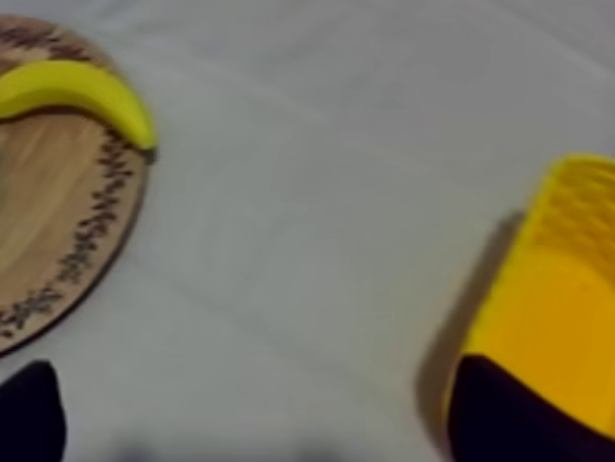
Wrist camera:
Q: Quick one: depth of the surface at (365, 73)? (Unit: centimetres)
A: 48.8 centimetres
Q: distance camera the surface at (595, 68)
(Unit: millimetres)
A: 537 millimetres
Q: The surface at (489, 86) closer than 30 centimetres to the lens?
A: No
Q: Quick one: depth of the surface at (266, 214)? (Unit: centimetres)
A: 41.6 centimetres
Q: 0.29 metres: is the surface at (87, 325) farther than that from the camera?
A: Yes
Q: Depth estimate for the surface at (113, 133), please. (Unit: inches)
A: 16.2 inches
